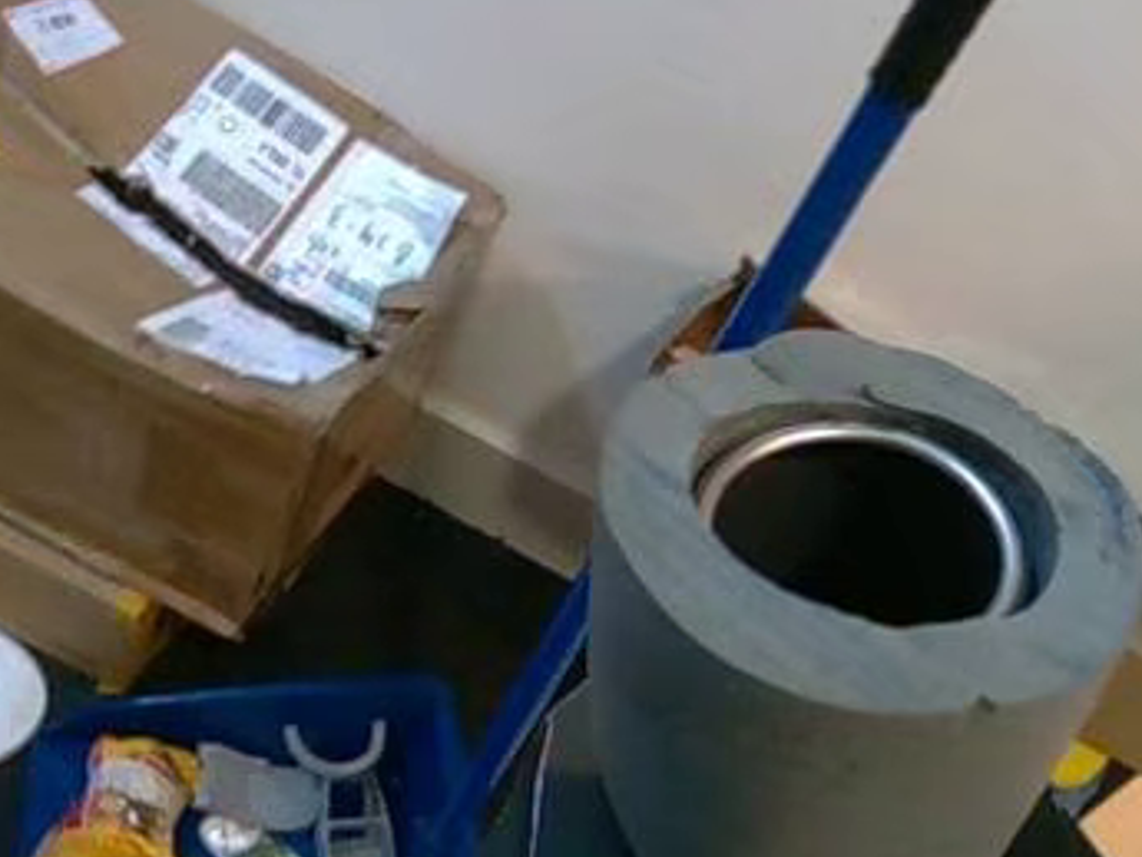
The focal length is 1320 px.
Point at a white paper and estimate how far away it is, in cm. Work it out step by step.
Position in the image: (61, 28)
Edges: (20, 45), (100, 11)
Size in the image = sqrt((100 - 20)^2 + (45 - 11)^2) = 87 px
True size: about 6.1 cm
Distance = focal length * true size / size in the image = 1320 * 6.1 / 87 = 92.6 cm
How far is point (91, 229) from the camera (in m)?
0.80
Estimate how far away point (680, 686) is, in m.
0.06
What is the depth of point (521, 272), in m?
0.99
